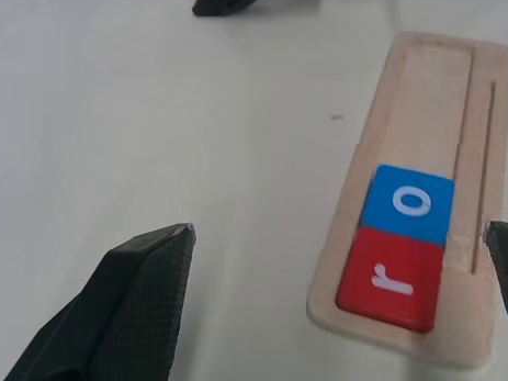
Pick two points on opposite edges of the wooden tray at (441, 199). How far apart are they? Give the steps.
Actual span ≈ 5.8 cm
Edge pixels: (343, 185), (501, 208)
Span in the image = √((501 - 343)² + (208 - 185)²) = 160 px
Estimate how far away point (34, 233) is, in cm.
16.7
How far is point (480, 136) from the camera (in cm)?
17.6
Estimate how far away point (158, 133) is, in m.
0.196
